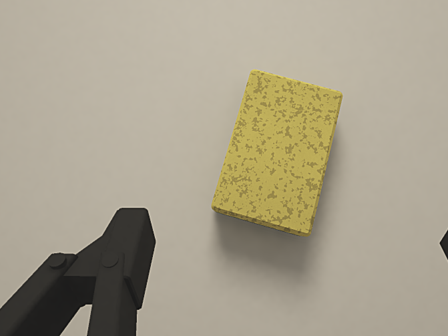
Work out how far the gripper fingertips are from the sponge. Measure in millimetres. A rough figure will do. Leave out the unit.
88
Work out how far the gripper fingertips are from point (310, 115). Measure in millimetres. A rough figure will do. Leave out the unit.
103
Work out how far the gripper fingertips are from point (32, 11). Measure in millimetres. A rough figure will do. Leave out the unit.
248
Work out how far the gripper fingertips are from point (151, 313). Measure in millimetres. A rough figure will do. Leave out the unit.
134
